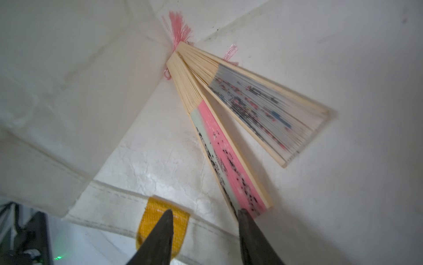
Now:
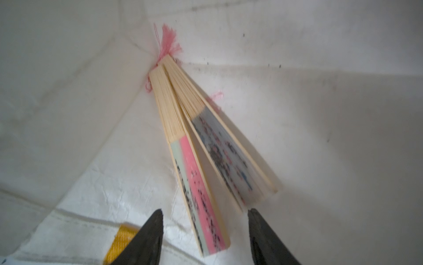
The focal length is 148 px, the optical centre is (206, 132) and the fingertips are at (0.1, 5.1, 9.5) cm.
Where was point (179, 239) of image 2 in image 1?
[213, 213]
